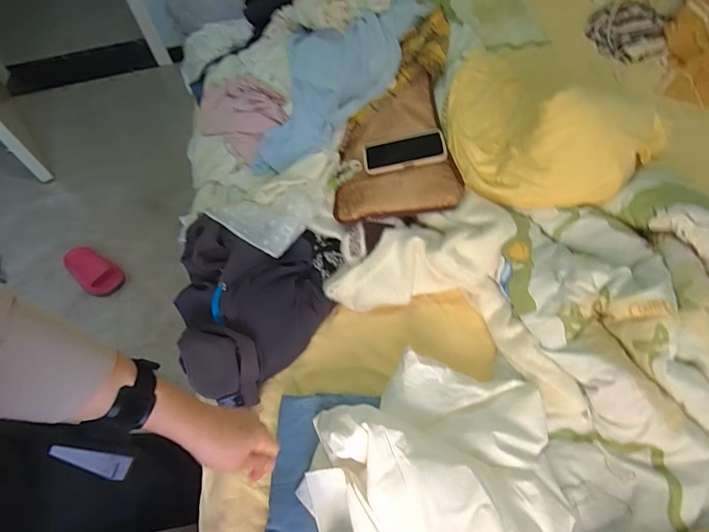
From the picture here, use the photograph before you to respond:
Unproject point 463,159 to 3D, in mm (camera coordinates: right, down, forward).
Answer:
(227, -222, 866)

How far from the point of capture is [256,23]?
48.15 inches

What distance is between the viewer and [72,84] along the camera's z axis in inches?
85.06

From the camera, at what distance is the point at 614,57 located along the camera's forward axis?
120.4 cm

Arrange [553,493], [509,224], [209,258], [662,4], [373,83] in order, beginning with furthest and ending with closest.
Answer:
[662,4] > [373,83] > [209,258] > [509,224] > [553,493]

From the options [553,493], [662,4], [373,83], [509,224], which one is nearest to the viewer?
[553,493]

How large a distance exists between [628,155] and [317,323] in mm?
667

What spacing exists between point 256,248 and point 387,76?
506 mm

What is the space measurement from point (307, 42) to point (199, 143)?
0.364 metres

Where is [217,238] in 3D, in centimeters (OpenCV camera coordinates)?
(-27.3, -5.5, 82.7)

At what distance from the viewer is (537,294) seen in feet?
2.246

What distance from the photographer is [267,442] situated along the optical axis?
47.1cm

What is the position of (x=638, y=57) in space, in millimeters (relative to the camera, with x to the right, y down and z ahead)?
(820, -603, 1200)

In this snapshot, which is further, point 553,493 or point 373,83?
point 373,83

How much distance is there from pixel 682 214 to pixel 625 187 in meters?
0.121

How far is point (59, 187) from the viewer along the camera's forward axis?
1719 mm

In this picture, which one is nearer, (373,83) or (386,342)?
(386,342)

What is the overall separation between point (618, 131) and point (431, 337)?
520 mm

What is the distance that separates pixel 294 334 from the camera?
2.571 feet

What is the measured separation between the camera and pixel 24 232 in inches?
63.17

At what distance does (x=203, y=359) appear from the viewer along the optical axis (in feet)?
2.390

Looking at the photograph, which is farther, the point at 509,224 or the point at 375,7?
the point at 375,7

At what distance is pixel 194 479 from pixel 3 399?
0.613 meters
